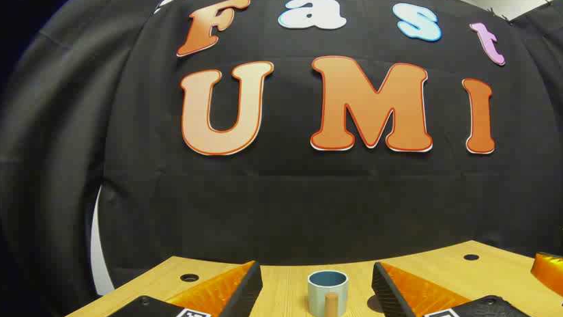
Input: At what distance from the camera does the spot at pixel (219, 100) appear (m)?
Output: Approximately 0.650 metres
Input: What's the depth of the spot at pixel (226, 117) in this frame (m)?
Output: Approximately 0.644 metres
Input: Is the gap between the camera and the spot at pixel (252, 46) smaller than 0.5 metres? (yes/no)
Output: No
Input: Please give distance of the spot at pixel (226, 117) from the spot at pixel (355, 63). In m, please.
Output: Approximately 0.446 metres
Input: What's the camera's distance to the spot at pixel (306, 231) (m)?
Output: Approximately 0.617 metres
